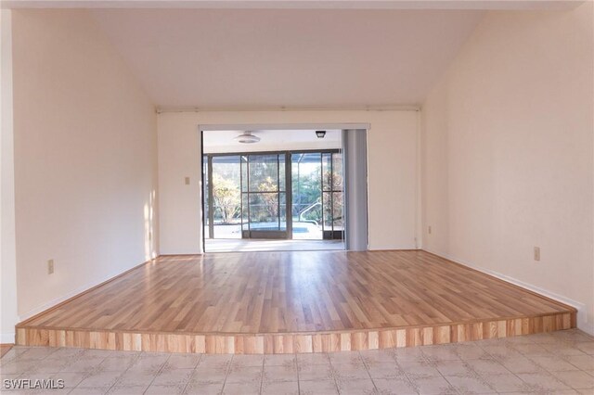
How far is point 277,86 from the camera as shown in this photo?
4672 millimetres

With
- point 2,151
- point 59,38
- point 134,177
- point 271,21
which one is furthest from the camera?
point 134,177

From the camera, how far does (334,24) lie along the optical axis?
370cm

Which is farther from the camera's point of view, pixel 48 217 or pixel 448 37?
pixel 448 37

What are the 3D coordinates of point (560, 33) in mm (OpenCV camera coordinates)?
(2112, -1315, 2646)

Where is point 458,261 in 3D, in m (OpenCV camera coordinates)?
(2.07, 0.81, 4.21)

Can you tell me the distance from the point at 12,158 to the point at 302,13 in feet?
9.72

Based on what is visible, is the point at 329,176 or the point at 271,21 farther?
the point at 329,176

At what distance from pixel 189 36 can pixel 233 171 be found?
4.83 meters

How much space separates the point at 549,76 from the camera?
2762mm

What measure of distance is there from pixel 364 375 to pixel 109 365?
5.25ft

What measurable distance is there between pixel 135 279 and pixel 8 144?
188cm

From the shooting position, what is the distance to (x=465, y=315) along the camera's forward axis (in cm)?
247

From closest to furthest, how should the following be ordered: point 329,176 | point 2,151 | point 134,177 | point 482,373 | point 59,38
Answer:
1. point 482,373
2. point 2,151
3. point 59,38
4. point 134,177
5. point 329,176

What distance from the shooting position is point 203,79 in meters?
4.48

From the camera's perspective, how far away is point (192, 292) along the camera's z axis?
3.20 meters

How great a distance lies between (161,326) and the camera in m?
2.36

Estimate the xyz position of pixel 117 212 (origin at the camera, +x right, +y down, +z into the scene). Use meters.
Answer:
(-2.12, 0.18, 3.88)

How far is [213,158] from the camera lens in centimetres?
852

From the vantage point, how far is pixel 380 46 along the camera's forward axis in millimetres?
4023

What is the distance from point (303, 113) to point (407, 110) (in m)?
1.69

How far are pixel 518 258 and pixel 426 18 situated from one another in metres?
2.71

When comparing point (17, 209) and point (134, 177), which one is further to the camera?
point (134, 177)
